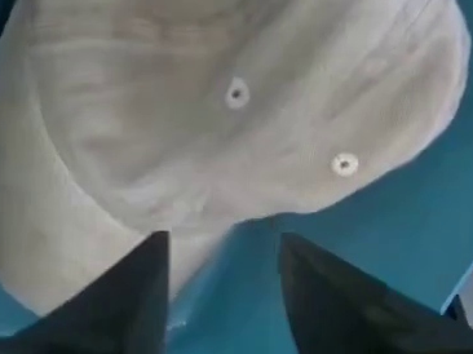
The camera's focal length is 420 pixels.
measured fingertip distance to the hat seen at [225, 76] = 5.2 cm.
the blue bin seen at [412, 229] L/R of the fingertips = Right.
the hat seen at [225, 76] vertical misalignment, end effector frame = 3.9 cm up.
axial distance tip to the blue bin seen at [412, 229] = 5.9 cm.
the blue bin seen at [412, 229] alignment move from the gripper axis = 8.2 cm to the right / 2.6 cm down.
